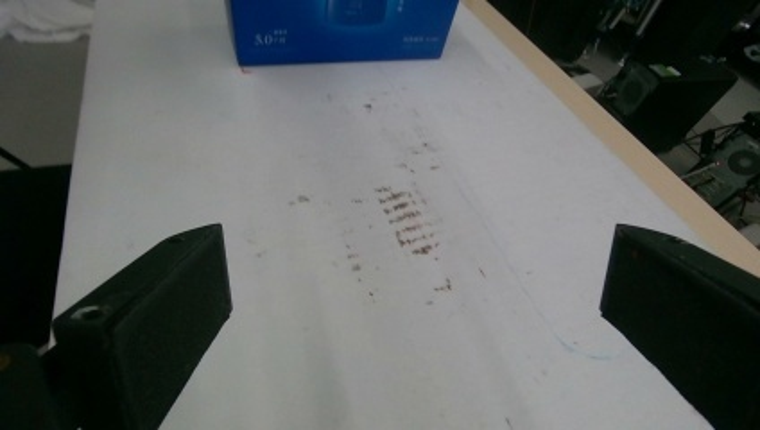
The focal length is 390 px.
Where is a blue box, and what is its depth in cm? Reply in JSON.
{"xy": [289, 31], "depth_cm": 40.1}
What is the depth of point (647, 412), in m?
0.25
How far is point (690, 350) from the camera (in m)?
0.07
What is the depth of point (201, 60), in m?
0.41
